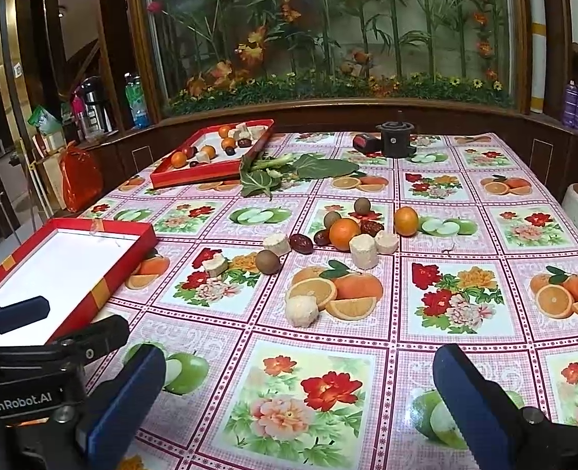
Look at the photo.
(1) Checking: how far is the point at (178, 194) from my camera right now? Roughly is fine.
Solution: 0.5 m.
(2) please estimate depth for the point at (149, 38)
Roughly is fine.
Solution: 1.3 m.
(3) What's the z-distance of the point at (178, 91) from the camera? Roughly is fine.
Solution: 1.5 m.
(4) Range to the point at (533, 250)? Roughly is fine.
Solution: 0.3 m.
(5) If I'm looking through this camera, how far away is the point at (289, 42)? Roughly is fine.
Solution: 1.2 m.
(6) Checking: how far is the point at (423, 58) from my camera right now? Roughly is fine.
Solution: 1.2 m.
(7) What's the camera depth reading for the point at (149, 70)? Roughly is fine.
Solution: 1.3 m.
